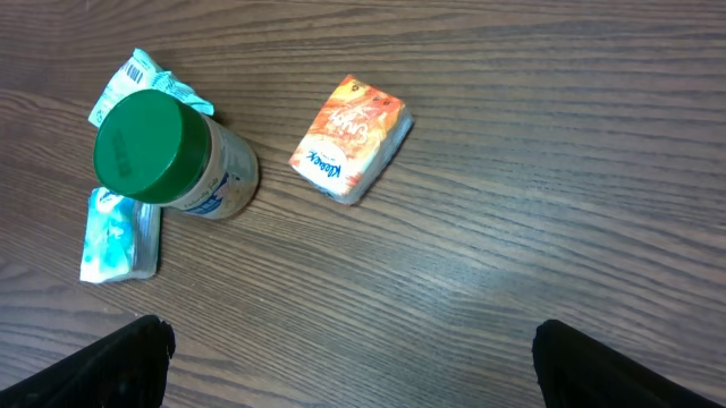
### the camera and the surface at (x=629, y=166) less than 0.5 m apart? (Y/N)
Y

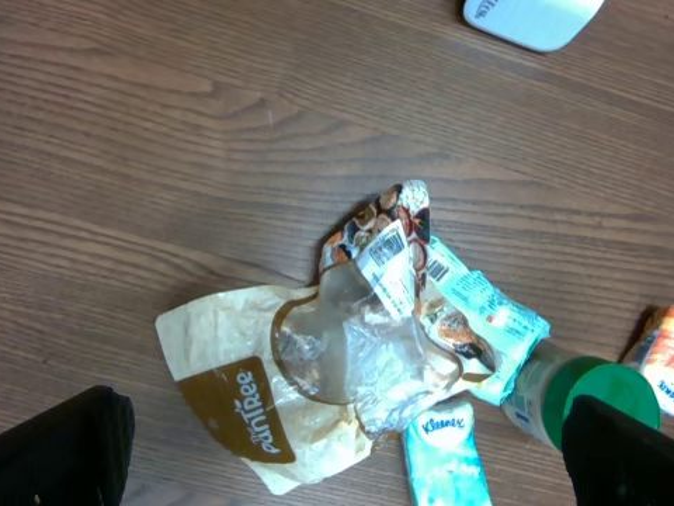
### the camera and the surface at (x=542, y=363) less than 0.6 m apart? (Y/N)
Y

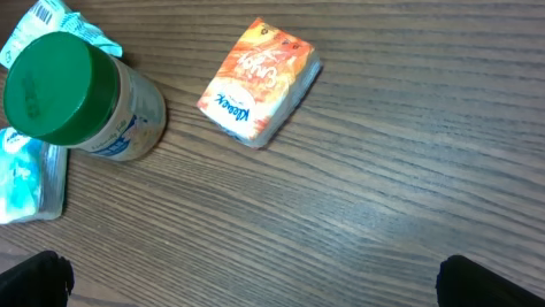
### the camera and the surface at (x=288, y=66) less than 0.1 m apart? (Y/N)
N

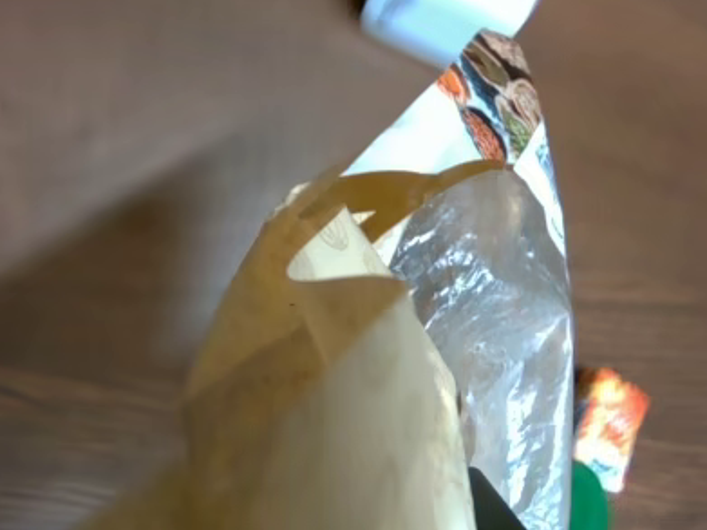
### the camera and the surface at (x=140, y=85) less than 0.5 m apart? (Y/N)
Y

